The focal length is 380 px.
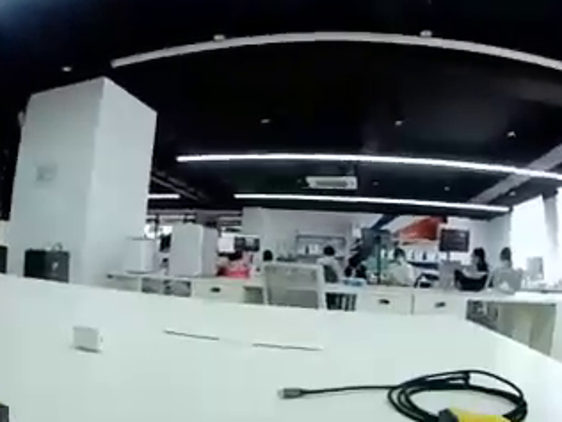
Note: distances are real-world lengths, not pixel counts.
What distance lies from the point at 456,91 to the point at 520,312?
217.3cm

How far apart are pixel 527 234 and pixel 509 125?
8.505ft

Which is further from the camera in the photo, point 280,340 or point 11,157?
point 11,157

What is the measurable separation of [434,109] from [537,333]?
252.7 centimetres

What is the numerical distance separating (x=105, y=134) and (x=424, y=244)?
4890 millimetres

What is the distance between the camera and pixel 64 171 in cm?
307.6

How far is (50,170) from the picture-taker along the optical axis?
3.101m

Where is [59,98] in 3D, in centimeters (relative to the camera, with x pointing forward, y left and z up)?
(322.7, 219.0, 121.3)

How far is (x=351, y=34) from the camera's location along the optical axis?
109.14 inches

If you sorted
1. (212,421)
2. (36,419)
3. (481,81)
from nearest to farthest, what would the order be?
(36,419), (212,421), (481,81)

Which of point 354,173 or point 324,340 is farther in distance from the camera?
point 354,173

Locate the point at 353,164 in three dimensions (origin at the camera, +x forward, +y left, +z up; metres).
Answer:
(5.512, -1.080, 0.694)

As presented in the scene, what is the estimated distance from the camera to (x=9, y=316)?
59.2 cm

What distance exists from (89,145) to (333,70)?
7.759 ft

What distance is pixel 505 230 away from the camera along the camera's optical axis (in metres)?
5.873

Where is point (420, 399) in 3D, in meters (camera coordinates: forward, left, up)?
(0.367, -0.166, -0.205)

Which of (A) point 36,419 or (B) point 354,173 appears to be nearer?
(A) point 36,419

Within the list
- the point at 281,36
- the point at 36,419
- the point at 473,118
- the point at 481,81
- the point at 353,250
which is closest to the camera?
the point at 36,419

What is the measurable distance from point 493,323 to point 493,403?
9.158ft

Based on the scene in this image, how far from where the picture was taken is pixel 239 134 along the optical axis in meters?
4.877

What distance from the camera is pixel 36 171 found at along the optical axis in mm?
3125

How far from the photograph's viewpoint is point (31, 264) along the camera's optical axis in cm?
266.7

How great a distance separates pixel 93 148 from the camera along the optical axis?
120.75 inches
